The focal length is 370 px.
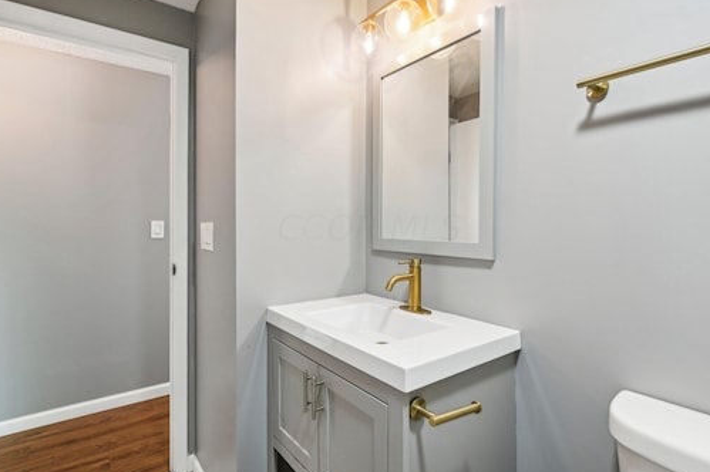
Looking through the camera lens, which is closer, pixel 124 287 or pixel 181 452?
pixel 181 452

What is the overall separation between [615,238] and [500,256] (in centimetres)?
32

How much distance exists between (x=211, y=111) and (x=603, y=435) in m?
1.78

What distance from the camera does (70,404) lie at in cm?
235

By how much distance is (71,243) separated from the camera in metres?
2.34

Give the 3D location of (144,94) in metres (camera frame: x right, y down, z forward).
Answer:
(-1.40, -0.95, 2.52)

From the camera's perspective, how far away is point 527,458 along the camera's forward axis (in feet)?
3.53

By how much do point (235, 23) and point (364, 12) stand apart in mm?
618

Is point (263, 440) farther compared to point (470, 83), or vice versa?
point (263, 440)

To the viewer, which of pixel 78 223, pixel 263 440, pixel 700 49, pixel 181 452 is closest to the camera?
pixel 700 49

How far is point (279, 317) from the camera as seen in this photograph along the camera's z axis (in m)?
1.32

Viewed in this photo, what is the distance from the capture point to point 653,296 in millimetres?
821

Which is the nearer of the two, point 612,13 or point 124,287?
point 612,13

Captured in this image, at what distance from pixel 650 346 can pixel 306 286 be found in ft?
3.67

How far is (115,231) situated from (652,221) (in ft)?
9.08

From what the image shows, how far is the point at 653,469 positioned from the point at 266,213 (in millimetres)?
1273

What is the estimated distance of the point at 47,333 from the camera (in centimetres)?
228

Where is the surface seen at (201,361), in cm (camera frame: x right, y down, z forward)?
(-72, 59, 180)

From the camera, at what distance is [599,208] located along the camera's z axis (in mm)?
912

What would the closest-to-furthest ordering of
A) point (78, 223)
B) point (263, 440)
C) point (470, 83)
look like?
point (470, 83) → point (263, 440) → point (78, 223)

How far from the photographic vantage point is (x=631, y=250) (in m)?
0.86

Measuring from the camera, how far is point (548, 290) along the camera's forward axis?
3.35ft

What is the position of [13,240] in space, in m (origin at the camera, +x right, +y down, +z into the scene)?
(-1.94, 0.02, 2.19)
